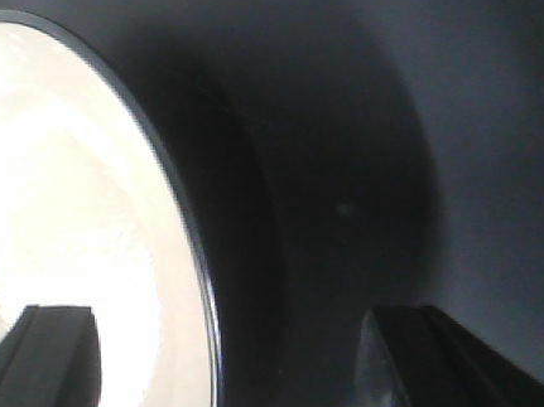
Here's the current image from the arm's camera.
How far are the plate at (41, 246) and pixel (253, 242) from each other? Roughly is fine. Tell me briefly.

Taking depth into account, the plate at (41, 246) and pixel (253, 242) are 4 inches apart.

How far are pixel (210, 208) and pixel (145, 153) from each other? Roughly is fine. Tell me briefly.

Taking depth into account, pixel (210, 208) and pixel (145, 153) are 2 inches apart.

How far are pixel (178, 163) and pixel (489, 363) from each other? Roughly is fine. Tell me briefly.

Taking depth into account, pixel (178, 163) and pixel (489, 363) are 7 inches apart.

How far are pixel (293, 8) and pixel (153, 51) from each other? Roughly is fine. Tell me briefly.

Taking depth into account, pixel (293, 8) and pixel (153, 51) are 3 inches apart.

